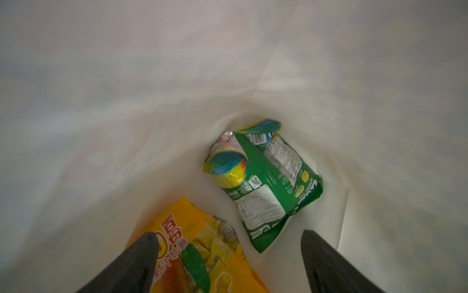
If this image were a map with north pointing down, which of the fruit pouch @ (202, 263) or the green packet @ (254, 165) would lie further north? The fruit pouch
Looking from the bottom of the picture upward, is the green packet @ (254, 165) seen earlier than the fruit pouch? No
